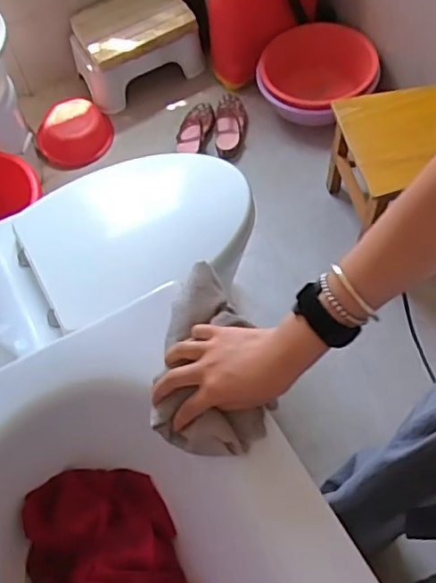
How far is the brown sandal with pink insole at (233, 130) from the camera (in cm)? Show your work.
Edge pixels: (231, 93), (229, 160)
Actual span ≈ 21.1 cm
Span in pixels = √((231 − 229)² + (160 − 93)²) = 67 px
Focal length ≈ 580 px
Depth = focal length × actual span / span in pixels = 580 × 21.1 / 67 = 182.7 cm
